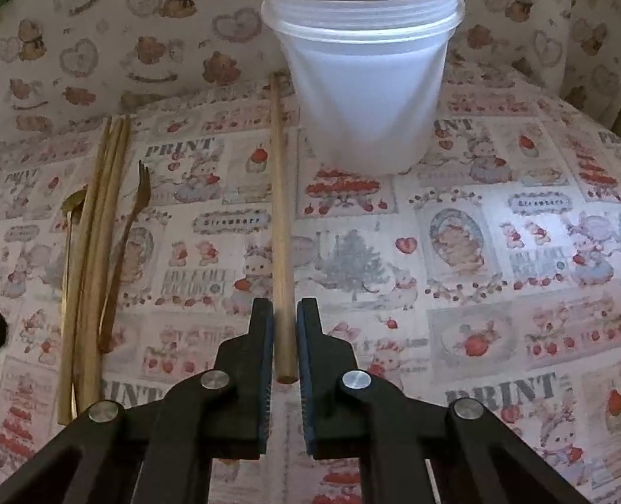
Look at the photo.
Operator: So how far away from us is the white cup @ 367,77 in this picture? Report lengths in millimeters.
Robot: Estimated at 141 millimeters.
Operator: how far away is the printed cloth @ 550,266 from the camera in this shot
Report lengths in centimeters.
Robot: 15.7 centimeters.
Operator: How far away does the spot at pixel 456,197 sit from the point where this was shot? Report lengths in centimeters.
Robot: Maybe 18.7 centimeters.
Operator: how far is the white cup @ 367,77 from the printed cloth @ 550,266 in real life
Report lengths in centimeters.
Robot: Estimated: 13.0 centimeters.
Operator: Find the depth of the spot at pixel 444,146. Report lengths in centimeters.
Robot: Its depth is about 20.8 centimeters.
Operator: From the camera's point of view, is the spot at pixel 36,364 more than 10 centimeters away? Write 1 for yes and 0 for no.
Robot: 1
